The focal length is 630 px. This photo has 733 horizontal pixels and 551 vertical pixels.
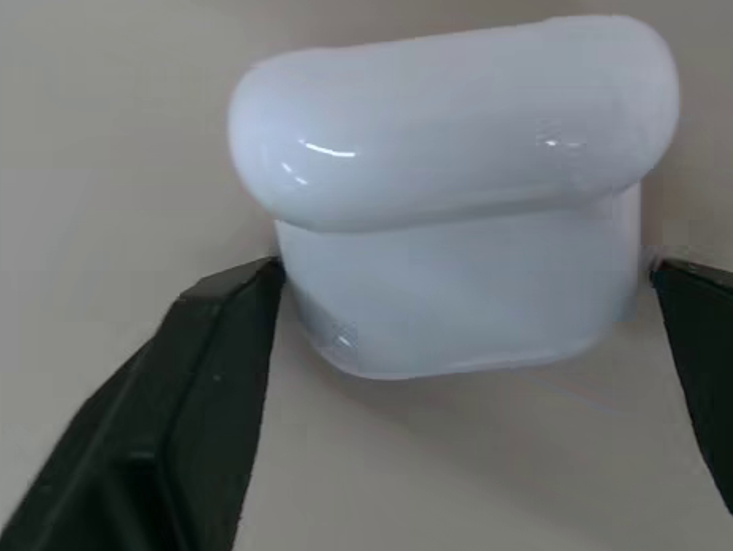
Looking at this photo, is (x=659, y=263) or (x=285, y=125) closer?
(x=285, y=125)

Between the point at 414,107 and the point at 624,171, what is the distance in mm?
25

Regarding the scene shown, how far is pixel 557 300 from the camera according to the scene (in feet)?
0.287

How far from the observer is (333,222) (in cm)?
7.6

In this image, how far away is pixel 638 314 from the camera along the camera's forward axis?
9.7 cm

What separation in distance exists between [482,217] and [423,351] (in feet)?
0.078

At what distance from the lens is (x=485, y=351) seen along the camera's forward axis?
3.58 inches

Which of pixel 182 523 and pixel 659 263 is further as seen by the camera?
pixel 659 263

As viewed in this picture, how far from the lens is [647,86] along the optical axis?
2.59 inches

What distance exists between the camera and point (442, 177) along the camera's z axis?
0.228 ft

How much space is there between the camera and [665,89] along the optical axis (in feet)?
0.218

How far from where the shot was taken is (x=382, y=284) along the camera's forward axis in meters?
0.088

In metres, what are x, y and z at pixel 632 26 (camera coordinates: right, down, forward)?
(0.031, -0.029, 0.068)

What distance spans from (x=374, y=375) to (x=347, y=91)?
4.3 centimetres

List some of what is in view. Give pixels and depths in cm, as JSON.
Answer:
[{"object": "white case", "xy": [457, 199], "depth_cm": 7.2}]

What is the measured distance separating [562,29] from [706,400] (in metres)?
0.052

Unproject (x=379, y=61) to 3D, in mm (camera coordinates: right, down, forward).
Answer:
(2, -25, 71)
